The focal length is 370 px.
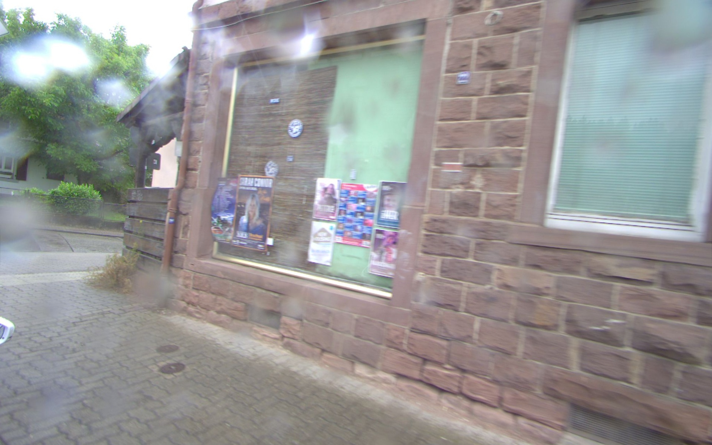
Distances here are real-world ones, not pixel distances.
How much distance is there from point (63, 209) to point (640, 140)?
21.0 meters

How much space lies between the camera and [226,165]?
4.62 m

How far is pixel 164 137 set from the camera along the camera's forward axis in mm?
6343

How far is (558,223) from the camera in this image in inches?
110

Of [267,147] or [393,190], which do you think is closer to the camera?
[393,190]

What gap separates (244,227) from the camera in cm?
441

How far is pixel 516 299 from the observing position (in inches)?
106

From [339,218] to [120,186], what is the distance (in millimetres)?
28815

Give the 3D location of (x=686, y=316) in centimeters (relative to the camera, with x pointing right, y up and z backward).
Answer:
(198, -49, -220)

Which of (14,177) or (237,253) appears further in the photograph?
(14,177)

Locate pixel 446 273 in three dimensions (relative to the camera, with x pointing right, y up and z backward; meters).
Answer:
(0.71, -0.32, -2.93)

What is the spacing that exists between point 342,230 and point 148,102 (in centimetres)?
402

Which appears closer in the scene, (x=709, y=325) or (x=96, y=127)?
(x=709, y=325)

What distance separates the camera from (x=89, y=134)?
78.3 ft

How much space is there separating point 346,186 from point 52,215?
1860 centimetres

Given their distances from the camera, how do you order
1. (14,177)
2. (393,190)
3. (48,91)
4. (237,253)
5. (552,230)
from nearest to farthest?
(552,230)
(393,190)
(237,253)
(48,91)
(14,177)

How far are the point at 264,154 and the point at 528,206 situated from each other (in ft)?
9.64

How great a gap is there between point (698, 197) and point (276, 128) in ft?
12.5

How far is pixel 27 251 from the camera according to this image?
9.82m

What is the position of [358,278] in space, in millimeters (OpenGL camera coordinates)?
(8, -443, -3658)

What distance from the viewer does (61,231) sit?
15.2 meters

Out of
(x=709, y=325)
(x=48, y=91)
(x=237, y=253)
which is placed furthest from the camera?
(x=48, y=91)

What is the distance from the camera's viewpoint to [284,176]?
4.19 meters
